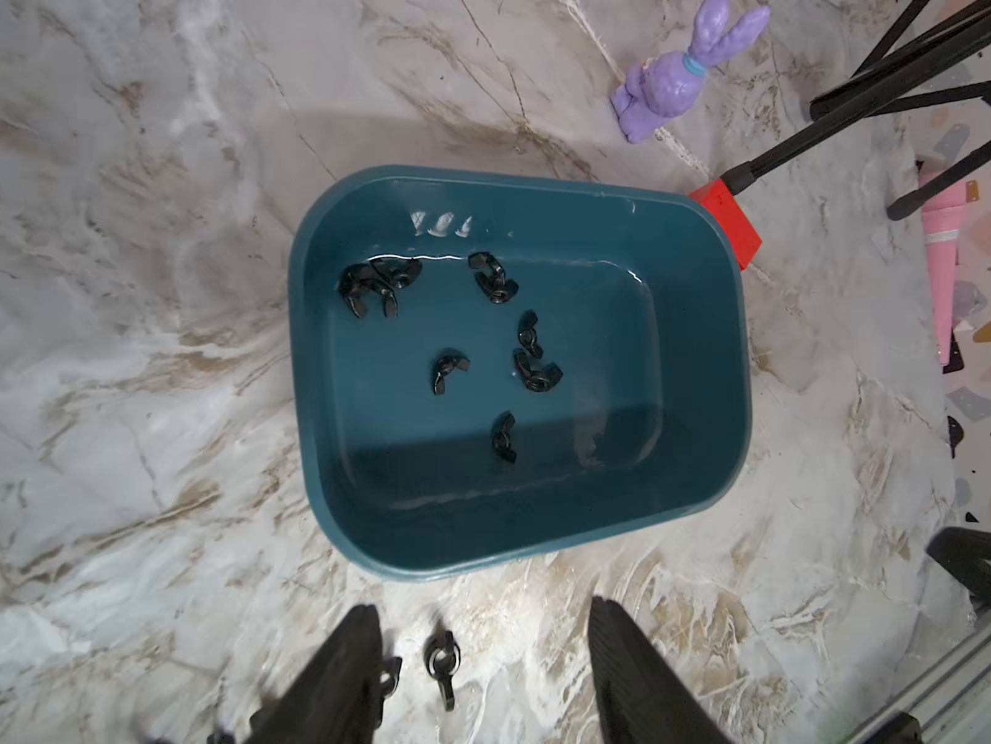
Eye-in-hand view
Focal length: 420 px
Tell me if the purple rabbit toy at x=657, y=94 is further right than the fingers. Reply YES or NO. YES
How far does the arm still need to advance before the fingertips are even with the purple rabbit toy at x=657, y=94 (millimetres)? 240 mm
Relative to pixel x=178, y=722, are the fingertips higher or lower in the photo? higher
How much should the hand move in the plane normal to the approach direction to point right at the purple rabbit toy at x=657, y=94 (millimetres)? 104 mm right / 122 mm up
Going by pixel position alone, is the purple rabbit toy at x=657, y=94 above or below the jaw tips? above
